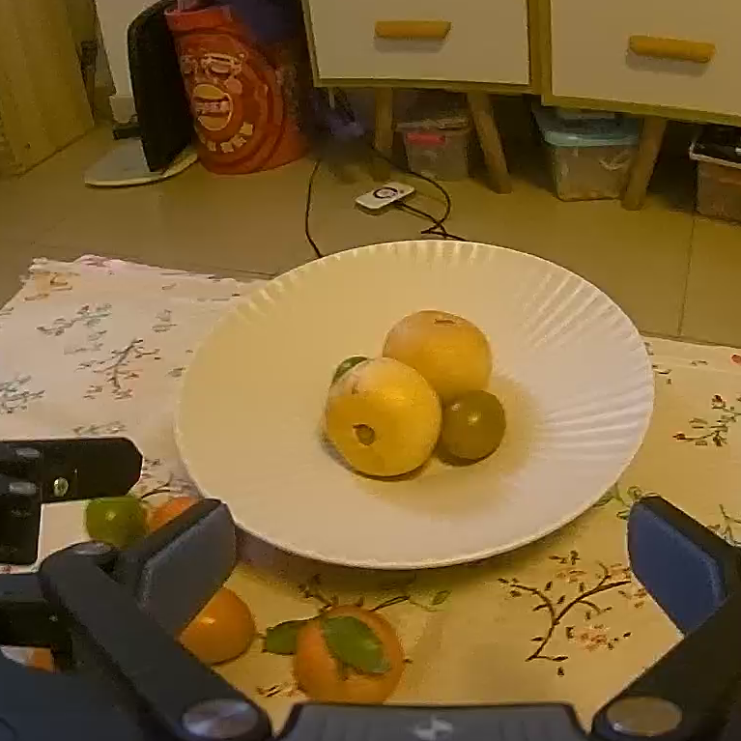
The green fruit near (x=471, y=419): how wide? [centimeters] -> 2.7
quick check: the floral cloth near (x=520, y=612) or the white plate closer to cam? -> floral cloth
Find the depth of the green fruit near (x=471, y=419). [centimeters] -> 30.7
